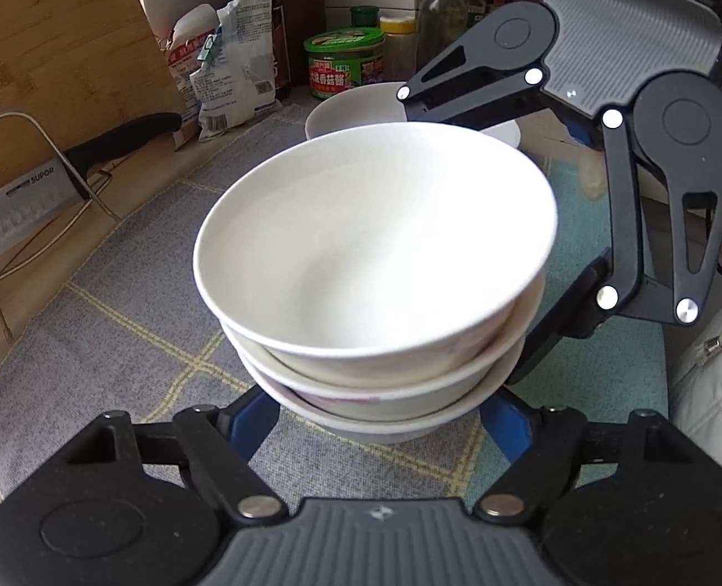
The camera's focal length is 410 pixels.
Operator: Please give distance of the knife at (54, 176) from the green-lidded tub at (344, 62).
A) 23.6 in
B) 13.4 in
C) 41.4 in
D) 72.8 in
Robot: B
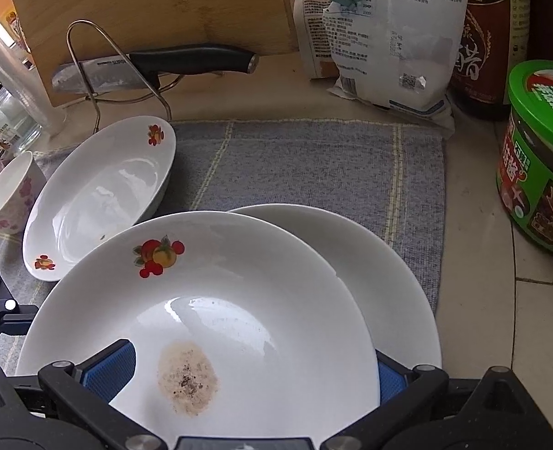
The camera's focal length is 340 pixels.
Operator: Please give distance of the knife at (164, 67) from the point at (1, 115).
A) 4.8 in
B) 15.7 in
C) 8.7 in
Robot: B
